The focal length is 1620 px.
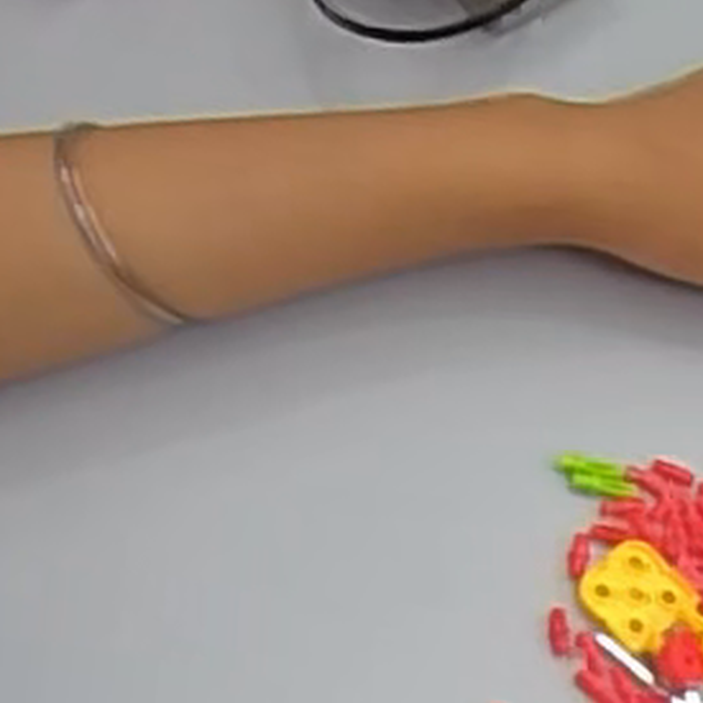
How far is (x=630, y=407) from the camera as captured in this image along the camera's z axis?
1.547 feet

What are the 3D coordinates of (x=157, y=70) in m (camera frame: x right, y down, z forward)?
(-0.066, -0.096, 0.550)

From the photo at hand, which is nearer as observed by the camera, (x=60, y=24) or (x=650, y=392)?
(x=650, y=392)

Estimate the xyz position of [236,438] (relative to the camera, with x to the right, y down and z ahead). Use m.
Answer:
(-0.033, 0.025, 0.461)

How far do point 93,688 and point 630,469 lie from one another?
0.161 metres

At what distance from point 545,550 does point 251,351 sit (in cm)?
10.1

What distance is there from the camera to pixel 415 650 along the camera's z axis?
44.0 centimetres

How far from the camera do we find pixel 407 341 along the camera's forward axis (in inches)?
18.82

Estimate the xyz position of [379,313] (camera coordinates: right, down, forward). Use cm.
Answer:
(0.8, -1.1, 48.0)

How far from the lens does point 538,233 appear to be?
0.469 meters

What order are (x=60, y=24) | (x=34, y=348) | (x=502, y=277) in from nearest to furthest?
(x=34, y=348)
(x=502, y=277)
(x=60, y=24)

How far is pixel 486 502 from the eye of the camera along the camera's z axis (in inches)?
18.03

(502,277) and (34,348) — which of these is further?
(502,277)

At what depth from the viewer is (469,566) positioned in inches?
17.70

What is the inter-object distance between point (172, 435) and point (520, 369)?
0.337 feet

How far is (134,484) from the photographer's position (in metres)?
0.454

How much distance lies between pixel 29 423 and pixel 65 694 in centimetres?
7.5

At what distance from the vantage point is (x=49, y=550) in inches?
17.75

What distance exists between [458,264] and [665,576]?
0.109m

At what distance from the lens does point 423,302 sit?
482mm

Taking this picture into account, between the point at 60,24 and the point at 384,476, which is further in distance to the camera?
the point at 60,24

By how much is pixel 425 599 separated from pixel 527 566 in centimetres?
3.0

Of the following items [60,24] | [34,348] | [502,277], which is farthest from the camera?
[60,24]
